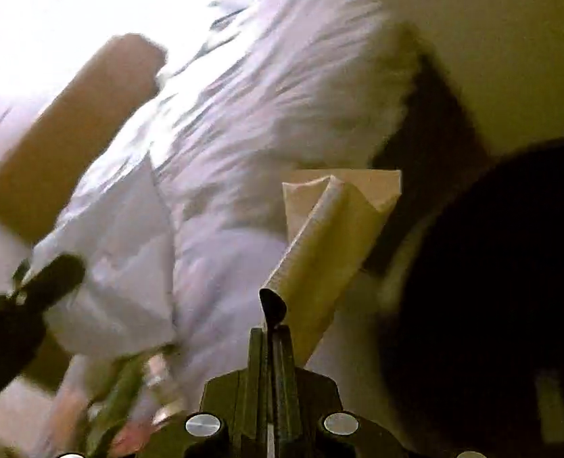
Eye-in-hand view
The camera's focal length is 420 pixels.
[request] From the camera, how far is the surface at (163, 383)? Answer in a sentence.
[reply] Its depth is about 37.8 cm.
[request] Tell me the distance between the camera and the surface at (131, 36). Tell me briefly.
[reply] 255.0 cm.
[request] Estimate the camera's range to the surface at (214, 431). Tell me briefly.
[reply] 7.3 cm from the camera.
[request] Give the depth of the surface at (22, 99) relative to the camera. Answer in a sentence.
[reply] I'd estimate 220.5 cm.
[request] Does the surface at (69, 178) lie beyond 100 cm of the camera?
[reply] yep
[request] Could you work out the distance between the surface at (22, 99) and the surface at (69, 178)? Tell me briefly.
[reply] Around 64.1 cm.
